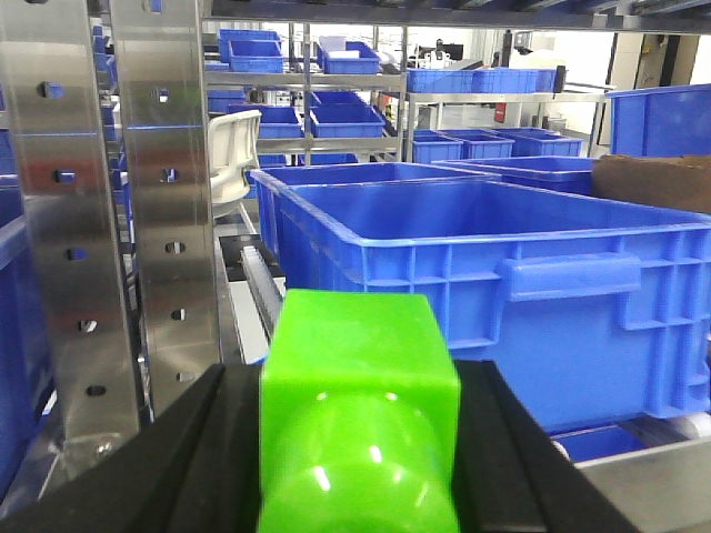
Q1. Estimate the camera's range to the green block. Tell me briefly.
A1. Around 90 millimeters.

Q2. What is the distance between point <470, 475> and point <477, 259>, measured point to point? Tell me briefly.
A2. 306 millimeters

Q3. Find the distance between the steel post near <67, 222> and point <550, 285>. Tell me briefly.
A3. roughly 316 millimeters

Q4. I want the one farther from the camera, point <468, 502> or point <649, 244>. Tell me briefly.
A4. Point <649, 244>, I'd say.

